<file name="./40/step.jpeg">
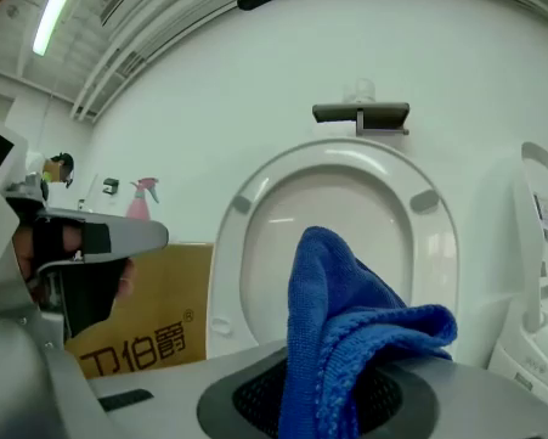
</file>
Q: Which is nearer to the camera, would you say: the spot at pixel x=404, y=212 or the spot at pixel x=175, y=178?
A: the spot at pixel x=404, y=212
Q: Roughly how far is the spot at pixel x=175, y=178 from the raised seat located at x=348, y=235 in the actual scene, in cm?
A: 97.5 cm
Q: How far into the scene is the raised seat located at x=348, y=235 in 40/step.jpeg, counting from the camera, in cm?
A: 23.6 cm
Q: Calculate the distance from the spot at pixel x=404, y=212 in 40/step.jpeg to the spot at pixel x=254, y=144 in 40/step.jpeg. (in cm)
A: 67.6 cm
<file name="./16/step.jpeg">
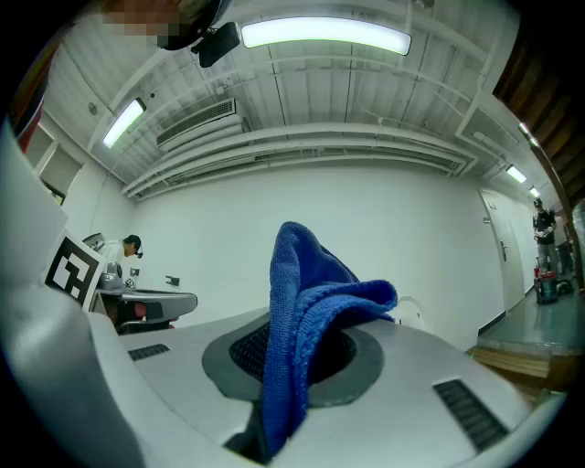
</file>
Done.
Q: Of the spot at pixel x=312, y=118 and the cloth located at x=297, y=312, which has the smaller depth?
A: the cloth located at x=297, y=312
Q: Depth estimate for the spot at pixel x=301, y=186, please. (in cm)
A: 168.0 cm
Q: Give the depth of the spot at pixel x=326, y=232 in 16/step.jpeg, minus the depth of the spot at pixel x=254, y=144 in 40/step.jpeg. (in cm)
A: 64.7 cm
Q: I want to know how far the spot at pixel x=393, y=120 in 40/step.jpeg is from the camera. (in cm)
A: 49.3 cm
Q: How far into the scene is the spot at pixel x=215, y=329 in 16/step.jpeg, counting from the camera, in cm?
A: 6.1 cm
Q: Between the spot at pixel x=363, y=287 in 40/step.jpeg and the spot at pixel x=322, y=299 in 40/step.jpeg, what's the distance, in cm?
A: 3.0 cm
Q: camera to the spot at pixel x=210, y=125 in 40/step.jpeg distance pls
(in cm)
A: 91.4 cm
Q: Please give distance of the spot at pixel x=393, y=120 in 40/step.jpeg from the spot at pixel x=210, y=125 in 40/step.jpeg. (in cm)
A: 82.5 cm
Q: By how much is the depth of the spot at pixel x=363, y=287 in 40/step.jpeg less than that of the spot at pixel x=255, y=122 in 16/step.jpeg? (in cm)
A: 142.5 cm
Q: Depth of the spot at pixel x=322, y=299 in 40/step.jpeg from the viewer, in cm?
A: 8.3 cm
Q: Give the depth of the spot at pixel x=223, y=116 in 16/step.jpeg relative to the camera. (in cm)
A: 121.8 cm
